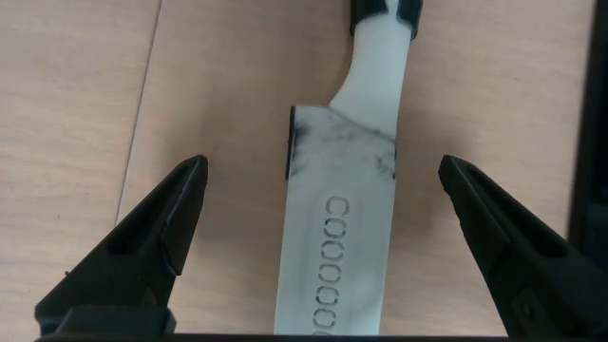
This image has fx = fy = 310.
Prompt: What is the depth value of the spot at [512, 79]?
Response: 15.4 cm

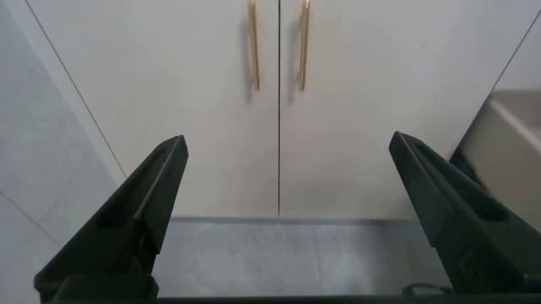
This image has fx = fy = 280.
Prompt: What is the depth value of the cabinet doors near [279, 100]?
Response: 56.4 cm

